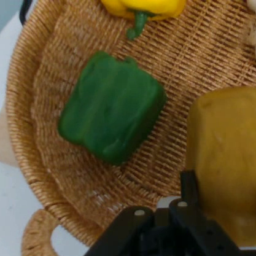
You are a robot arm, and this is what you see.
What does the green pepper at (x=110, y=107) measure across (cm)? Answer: 7.1 centimetres
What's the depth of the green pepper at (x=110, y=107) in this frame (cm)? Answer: Close to 27.7 centimetres.
